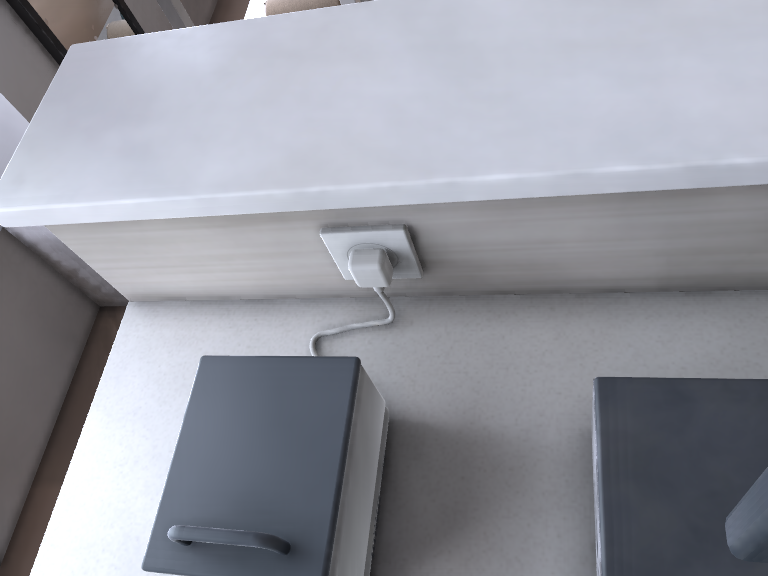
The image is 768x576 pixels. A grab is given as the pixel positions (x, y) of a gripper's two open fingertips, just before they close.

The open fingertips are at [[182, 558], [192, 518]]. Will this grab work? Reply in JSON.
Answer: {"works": true}

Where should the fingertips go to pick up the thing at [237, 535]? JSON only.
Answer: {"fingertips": [[228, 565], [238, 519]]}

